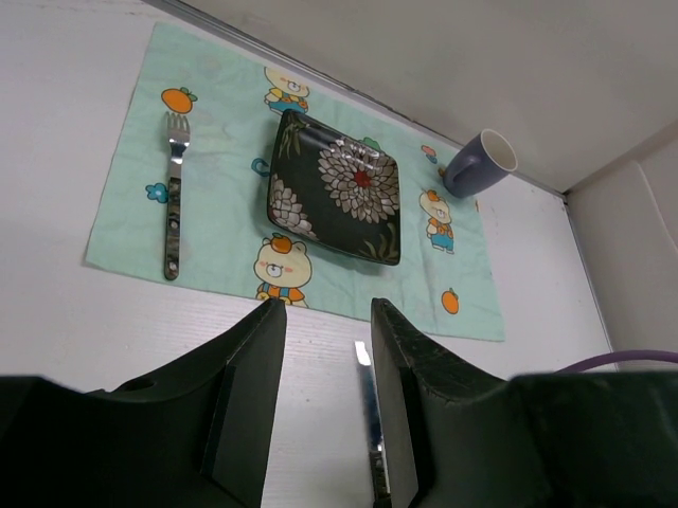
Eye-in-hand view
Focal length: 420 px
Along the tool's pointing axis, how far past the tip is the dark square plate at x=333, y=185, in inches? Leave out the unit.

13.8

What's the approach distance from the fingertips to the fork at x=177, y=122, in inches? Leave out the unit.

13.3

Does reaching the fork mean moving the hand left or right?

left

